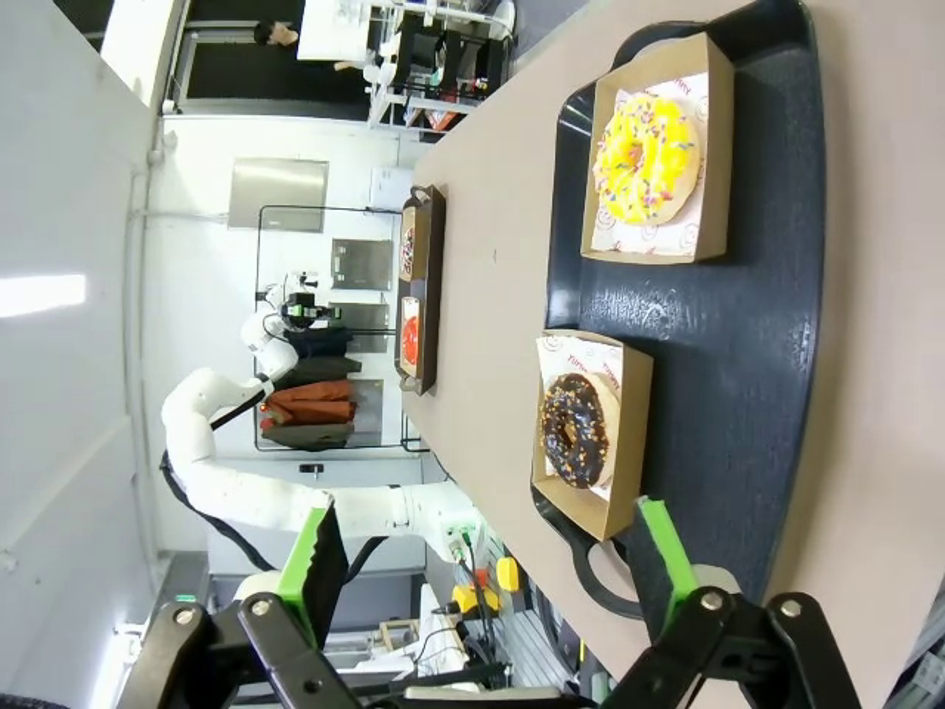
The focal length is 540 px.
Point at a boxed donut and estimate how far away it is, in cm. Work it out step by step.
Position in the image: (595, 377)
Edges: (587, 530), (596, 334)
Size in pixels = sqrt((596 - 587)^2 + (530 - 334)^2) = 196 px
Physical size: about 15.1 cm
Depth = focal length * physical size / size in pixels = 540 * 15.1 / 196 = 41.6 cm
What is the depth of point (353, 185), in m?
4.207
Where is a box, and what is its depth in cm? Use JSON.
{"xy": [674, 59], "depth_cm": 30.8}
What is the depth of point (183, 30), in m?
3.608
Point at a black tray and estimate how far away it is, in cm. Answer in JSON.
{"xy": [727, 325], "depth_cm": 29.9}
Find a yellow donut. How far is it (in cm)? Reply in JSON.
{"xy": [647, 155], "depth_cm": 31.2}
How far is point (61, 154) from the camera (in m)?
2.101
